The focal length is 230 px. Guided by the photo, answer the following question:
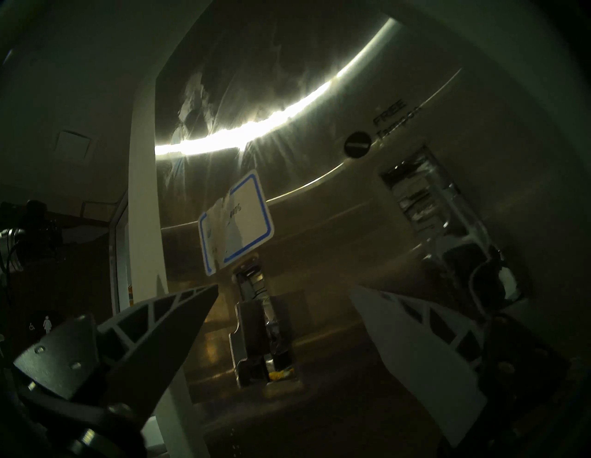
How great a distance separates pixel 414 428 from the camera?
8.5 centimetres

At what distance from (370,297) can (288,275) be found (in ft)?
0.193

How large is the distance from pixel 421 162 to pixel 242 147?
0.139m

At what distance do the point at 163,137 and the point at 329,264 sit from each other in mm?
318

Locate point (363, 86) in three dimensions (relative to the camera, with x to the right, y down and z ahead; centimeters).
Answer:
(4.2, -8.3, 12.4)

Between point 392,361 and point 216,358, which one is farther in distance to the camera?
point 216,358

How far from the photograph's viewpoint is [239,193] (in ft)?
0.591

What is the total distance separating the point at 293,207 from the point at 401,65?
10.3 centimetres

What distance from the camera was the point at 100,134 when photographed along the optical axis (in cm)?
132.7

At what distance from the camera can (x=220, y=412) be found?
0.542 feet

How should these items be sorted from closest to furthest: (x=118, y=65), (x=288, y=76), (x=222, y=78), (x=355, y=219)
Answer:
(x=355, y=219), (x=288, y=76), (x=222, y=78), (x=118, y=65)

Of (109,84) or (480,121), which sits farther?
(109,84)

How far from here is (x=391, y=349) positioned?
7.8cm

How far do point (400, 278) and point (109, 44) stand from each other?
1.672 m

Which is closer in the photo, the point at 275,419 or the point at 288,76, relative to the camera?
the point at 275,419

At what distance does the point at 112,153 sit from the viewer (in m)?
1.477

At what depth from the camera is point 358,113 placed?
4.90 inches

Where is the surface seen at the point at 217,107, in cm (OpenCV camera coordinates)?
(-7.7, -12.5, 22.4)

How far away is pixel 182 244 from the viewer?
0.742 feet

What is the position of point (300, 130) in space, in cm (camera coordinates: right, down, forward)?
(0.6, -6.6, 15.0)

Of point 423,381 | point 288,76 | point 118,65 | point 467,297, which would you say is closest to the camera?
point 423,381

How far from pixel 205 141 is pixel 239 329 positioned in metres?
0.187

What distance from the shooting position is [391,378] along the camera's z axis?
0.318 feet
